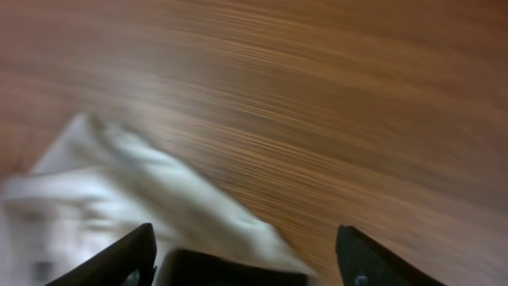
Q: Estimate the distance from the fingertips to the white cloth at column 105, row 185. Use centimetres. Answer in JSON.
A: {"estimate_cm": 15.5}
